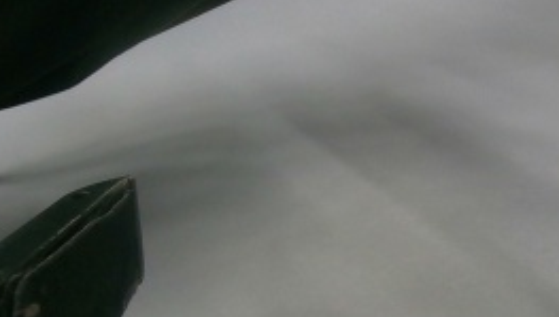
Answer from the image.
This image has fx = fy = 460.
**camera-to-point at <538, 15> minus camera-to-point at <236, 313>?**
13 cm

**Estimate the true distance between the point at <500, 173> and the point at <464, 256>.**
6 cm

**Measure the straight-line distance from the point at <538, 15> to the point at <298, 98>.**
19 cm

**Between the point at <37, 198> and the point at <434, 30>, what's the distance?**
32 cm

